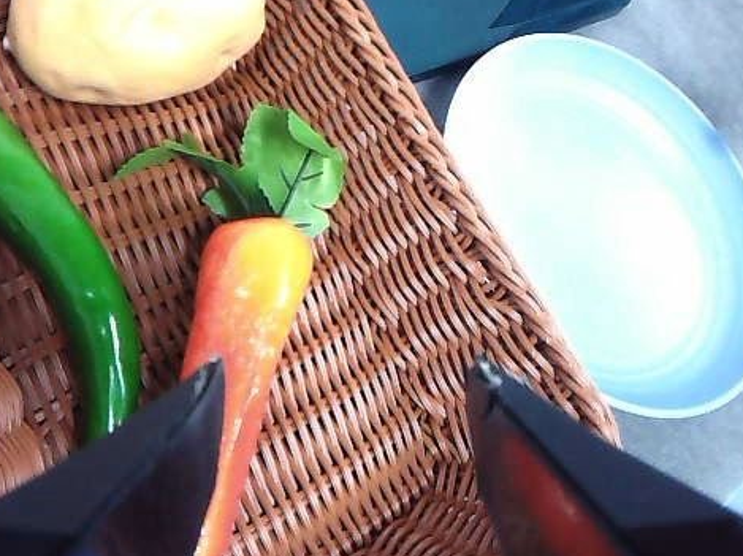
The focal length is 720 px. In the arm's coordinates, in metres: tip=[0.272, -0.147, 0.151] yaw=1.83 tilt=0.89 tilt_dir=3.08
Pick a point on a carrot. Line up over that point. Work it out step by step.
Carrot: pixel (257, 258)
Spot straight below the gripper: (206, 483)
Error right in the picture ≈ 0.002 m
Error up in the picture ≈ 0.064 m
Picture right, in the arm's axes = (cos(yaw), sin(yaw)) = (cos(1.83), sin(1.83)) = (-0.256, 0.967)
Picture up, in the arm's axes = (-sin(yaw), cos(yaw)) = (-0.967, -0.256)
Move = error right · picture right + error up · picture up = 0.002 · (-0.256, 0.967) + 0.064 · (-0.967, -0.256) = (-0.062, -0.014) m
Target = tip + move = (0.272, -0.147) + (-0.062, -0.014) = (0.210, -0.161) m
Distance to move = √((-0.062)² + (-0.014)²) = 0.064 m
Already lined up (within 0.02 m)? 0.064 ≥ 0.02, so no
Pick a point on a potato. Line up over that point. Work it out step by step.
Potato: pixel (140, 5)
Spot straight below the gripper: (206, 483)
Error right in the picture ≈ -0.047 m
Error up in the picture ≈ 0.136 m
Picture right, in the arm's axes = (cos(yaw), sin(yaw)) = (cos(1.83), sin(1.83)) = (-0.256, 0.967)
Picture up, in the arm's axes = (-sin(yaw), cos(yaw)) = (-0.967, -0.256)
Move = error right · picture right + error up · picture up = -0.047 · (-0.256, 0.967) + 0.136 · (-0.967, -0.256) = (-0.119, -0.080) m
Target = tip + move = (0.272, -0.147) + (-0.119, -0.080) = (0.153, -0.227) m
Distance to move = √((-0.119)² + (-0.080)²) = 0.143 m
Already lined up (within 0.02 m)? 0.143 ≥ 0.02, so no
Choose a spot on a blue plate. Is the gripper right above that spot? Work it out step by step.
Blue plate: pixel (615, 192)
Spot straight below the gripper: (206, 483)
Error right in the picture ≈ 0.207 m
Error up in the picture ≈ 0.158 m
Picture right, in the arm's axes = (cos(yaw), sin(yaw)) = (cos(1.83), sin(1.83)) = (-0.256, 0.967)
Picture up, in the arm's axes = (-sin(yaw), cos(yaw)) = (-0.967, -0.256)
Move = error right · picture right + error up · picture up = 0.207 · (-0.256, 0.967) + 0.158 · (-0.967, -0.256) = (-0.206, 0.160) m
Target = tip + move = (0.272, -0.147) + (-0.206, 0.160) = (0.066, 0.013) m
Distance to move = √((-0.206)² + 0.160²) = 0.261 m
Lined up (within 0.02 m)? 0.261 ≥ 0.02, so no
